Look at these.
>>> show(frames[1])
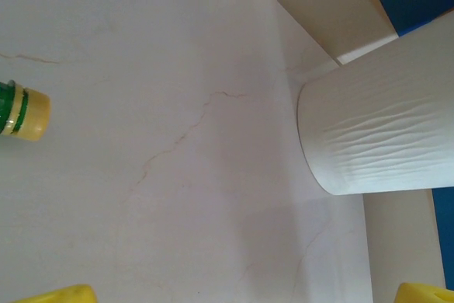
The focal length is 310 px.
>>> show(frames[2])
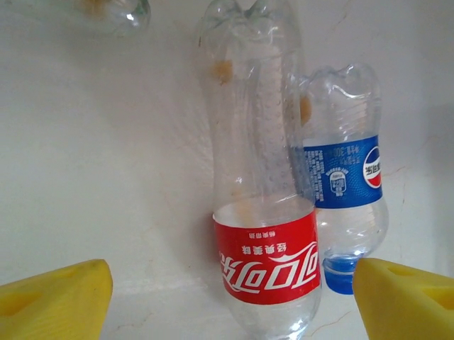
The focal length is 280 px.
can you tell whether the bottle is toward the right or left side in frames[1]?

Left

